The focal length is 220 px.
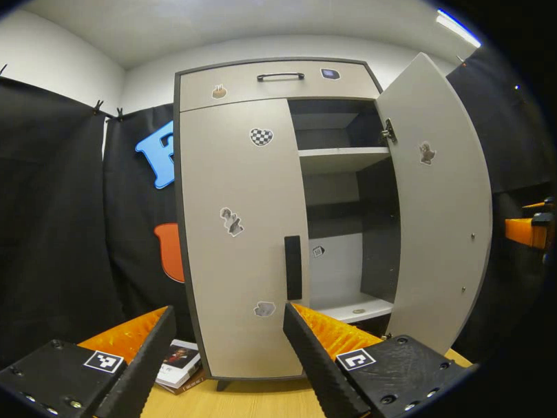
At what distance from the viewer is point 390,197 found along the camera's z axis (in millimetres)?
515

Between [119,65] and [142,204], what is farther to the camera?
[119,65]

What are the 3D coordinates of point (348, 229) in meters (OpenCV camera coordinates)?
(0.239, 0.077, 0.721)

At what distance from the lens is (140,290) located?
2.705 ft

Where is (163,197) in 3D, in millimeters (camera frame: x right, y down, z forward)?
(-498, -61, 866)

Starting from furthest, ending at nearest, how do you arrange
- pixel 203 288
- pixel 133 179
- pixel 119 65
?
1. pixel 119 65
2. pixel 133 179
3. pixel 203 288

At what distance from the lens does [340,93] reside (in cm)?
45.3

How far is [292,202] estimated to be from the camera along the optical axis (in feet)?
1.41

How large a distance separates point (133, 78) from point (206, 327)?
6.432 feet

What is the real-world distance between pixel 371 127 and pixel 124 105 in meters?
1.65

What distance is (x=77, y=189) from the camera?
24.30 inches

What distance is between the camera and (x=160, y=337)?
93 mm

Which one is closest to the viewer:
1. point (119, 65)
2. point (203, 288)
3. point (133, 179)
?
point (203, 288)

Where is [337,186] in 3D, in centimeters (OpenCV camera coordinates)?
(20.1, -8.5, 71.9)

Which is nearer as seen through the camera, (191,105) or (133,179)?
(191,105)

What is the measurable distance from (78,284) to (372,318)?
40.83 inches

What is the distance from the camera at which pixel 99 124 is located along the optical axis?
0.72 m

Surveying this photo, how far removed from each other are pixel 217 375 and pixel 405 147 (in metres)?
0.78

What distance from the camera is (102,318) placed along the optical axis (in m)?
0.63

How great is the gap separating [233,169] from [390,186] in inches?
15.23

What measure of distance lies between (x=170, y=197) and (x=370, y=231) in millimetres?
803

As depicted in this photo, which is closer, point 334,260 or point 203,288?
point 203,288

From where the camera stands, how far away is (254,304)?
1.368 ft
